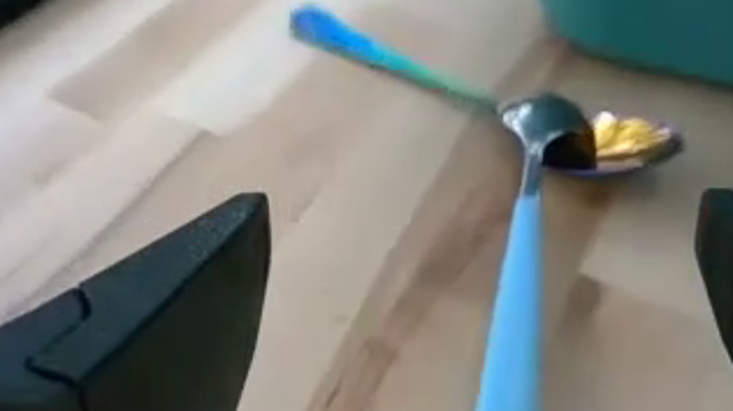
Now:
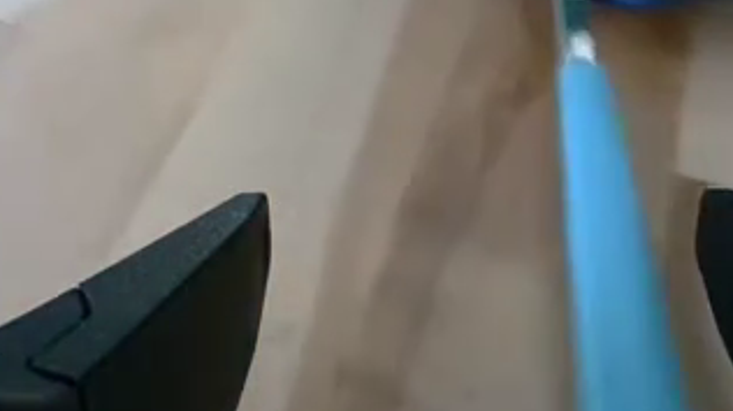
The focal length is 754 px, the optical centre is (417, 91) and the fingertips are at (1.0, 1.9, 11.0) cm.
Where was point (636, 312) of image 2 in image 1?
[524, 327]
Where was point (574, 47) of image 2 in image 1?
[527, 187]
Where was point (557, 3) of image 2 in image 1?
[526, 164]
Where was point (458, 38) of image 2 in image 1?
[471, 184]
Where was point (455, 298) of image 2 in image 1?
[438, 316]
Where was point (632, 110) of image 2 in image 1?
[554, 228]
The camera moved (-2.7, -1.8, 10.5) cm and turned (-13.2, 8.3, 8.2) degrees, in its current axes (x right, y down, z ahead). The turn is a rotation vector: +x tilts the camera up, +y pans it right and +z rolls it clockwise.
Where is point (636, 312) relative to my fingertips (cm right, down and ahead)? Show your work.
Same point in image 1: (524, 327)
Lens distortion: small
Without the rotation = (524, 327) rotated by (13.2, -8.3, -8.2) degrees = (431, 136)
Parallax in x = 431 - 636 = -205 px
Pixels from centre = 431 - 417 = 14 px
Depth = (focal length * move right - pixels from centre * move ahead) / parallax = (754 * (-2.7) - 14 * 10.5) / (-205) = (-2035.8 - 147) / (-205) = -2182.8 / (-205) = 10.6 cm
Right of the camera = (x - centre x) * depth / focal length = (636 - 417) * 10.6 / 754 = 3.1 cm
Down from the camera = (y - centre y) * depth / focal length = (312 - 91) * 10.6 / 754 = 3.1 cm
Offset = (right, down, depth) - fingertips = (3.1, 3.1, 10.6) - (1.0, 1.9, 11.0) = (2.1, 1.2, -0.4) cm
Between the fingers? maybe
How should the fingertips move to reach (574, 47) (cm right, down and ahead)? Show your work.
Same point in image 1: (527, 187)
Lens distortion: small
Without the rotation = (527, 187) rotated by (13.2, -8.3, -8.2) degrees = (417, 4)
Parallax in x = 417 - 574 = -157 px
Pixels from centre = 417 - 417 = 0 px
Depth = (focal length * move right - pixels from centre * move ahead) / parallax = (754 * (-2.7) - 0 * 10.5) / (-157) = (-2035.8 - 0) / (-157) = -2035.8 / (-157) = 13.0 cm
Right of the camera = (x - centre x) * depth / focal length = (574 - 417) * 13.0 / 754 = 2.7 cm
Down from the camera = (y - centre y) * depth / focal length = (47 - 91) * 13.0 / 754 = -0.8 cm
Offset = (right, down, depth) - fingertips = (2.7, -0.8, 13.0) - (1.0, 1.9, 11.0) = (1.7, -2.7, 2.0) cm
Between the fingers? no
